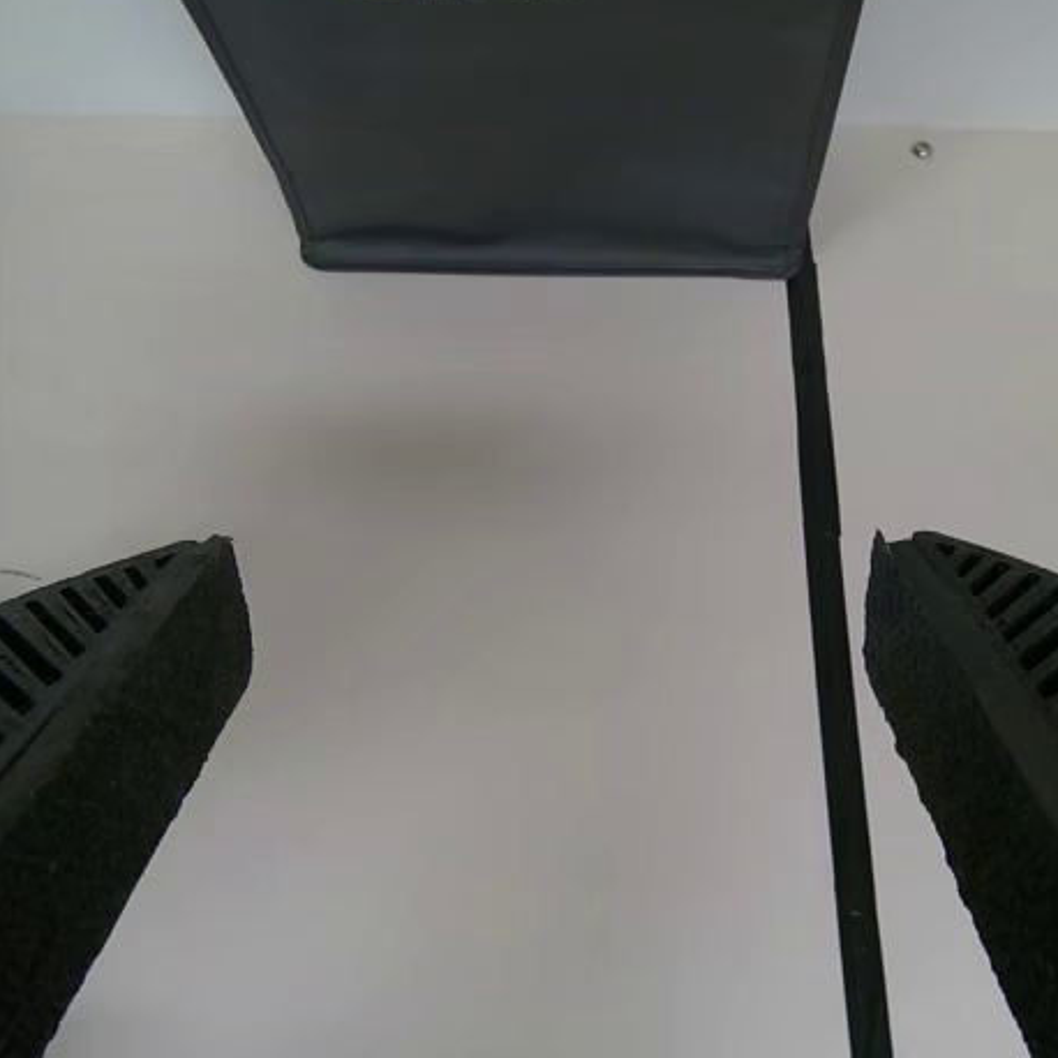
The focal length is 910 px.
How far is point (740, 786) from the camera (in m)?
0.41
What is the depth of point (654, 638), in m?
0.44
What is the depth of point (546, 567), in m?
0.46
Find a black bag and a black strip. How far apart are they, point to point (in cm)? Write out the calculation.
Black bag: pixel (460, 109), depth ≈ 43.2 cm
Black strip: pixel (814, 410), depth ≈ 50.0 cm
Gap across the image ≈ 22.8 cm
Depth gap = 50.0 - 43.2 = 6.8 cm
Total distance = √(gap across the image² + depth gap²) = √(22.8² + 6.8²) = 23.8 cm
